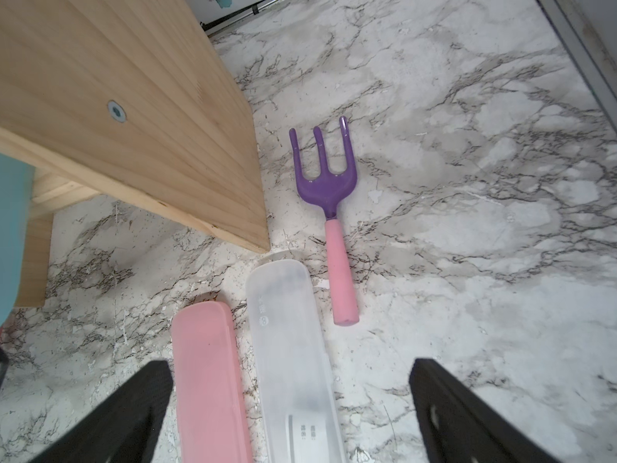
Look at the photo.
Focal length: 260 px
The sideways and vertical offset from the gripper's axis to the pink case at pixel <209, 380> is 8.7 cm left and 17.9 cm down.
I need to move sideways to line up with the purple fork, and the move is 4.4 cm right.
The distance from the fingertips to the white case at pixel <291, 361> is 19.1 cm.
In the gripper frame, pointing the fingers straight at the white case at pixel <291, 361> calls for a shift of 0.3 cm right and 14.7 cm down.
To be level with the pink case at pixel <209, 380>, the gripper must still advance 12.5 cm.
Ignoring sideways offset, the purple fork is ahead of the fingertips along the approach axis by 22.7 cm.
